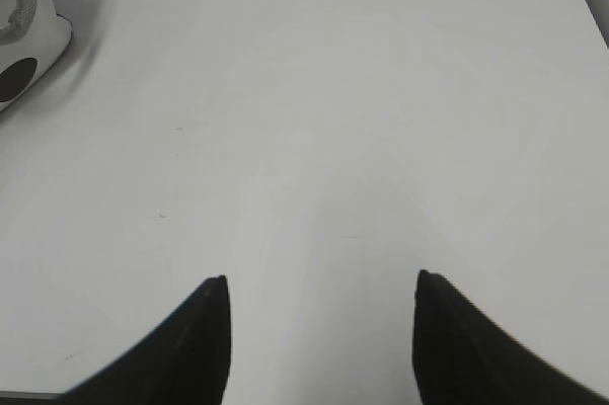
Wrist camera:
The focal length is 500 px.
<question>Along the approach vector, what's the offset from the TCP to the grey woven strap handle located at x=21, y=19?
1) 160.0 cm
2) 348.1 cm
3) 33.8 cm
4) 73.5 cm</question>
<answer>3</answer>
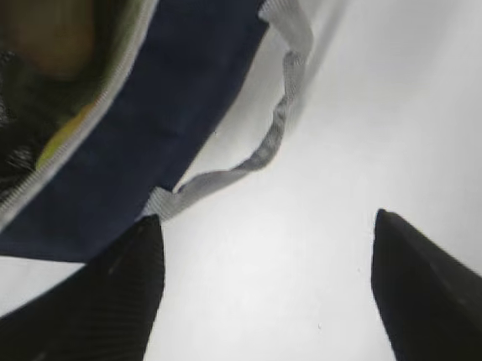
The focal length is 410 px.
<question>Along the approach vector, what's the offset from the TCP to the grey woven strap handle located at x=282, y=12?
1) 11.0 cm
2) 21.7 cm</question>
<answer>1</answer>
